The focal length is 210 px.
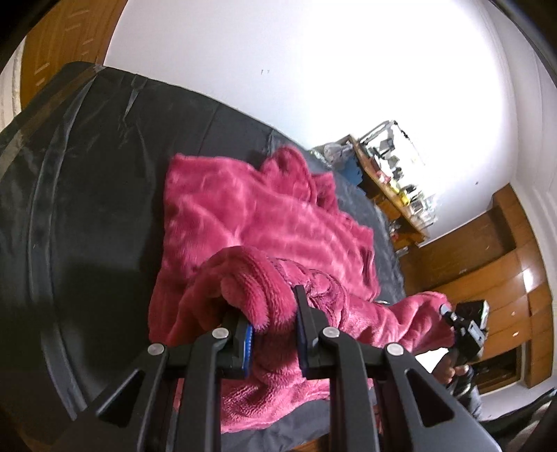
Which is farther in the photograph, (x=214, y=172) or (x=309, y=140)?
(x=309, y=140)

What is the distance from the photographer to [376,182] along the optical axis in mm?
1452

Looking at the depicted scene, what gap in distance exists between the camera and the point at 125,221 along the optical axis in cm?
21.6

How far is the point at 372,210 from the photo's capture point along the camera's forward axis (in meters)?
0.74

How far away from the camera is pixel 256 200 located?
0.988ft

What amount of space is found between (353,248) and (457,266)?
3814 millimetres

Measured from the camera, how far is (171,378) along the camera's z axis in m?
0.06

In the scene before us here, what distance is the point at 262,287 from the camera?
93 mm

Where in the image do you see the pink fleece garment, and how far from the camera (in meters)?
(265, 223), 0.299 meters

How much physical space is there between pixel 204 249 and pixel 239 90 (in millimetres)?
1470

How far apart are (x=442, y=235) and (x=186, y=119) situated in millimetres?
4380

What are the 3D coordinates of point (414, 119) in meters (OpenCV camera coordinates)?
(1.212, -1.014, 1.357)

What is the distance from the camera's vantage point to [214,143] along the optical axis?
1.212 feet

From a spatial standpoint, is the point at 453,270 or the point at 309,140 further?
the point at 453,270

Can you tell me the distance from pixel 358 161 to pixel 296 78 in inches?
31.75

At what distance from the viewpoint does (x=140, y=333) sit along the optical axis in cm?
17.9

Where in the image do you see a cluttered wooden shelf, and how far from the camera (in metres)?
(393, 188), 1.721 metres

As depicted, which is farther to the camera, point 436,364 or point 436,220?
point 436,220

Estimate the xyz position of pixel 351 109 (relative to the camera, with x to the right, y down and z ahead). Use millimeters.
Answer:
(595, -987, 1370)
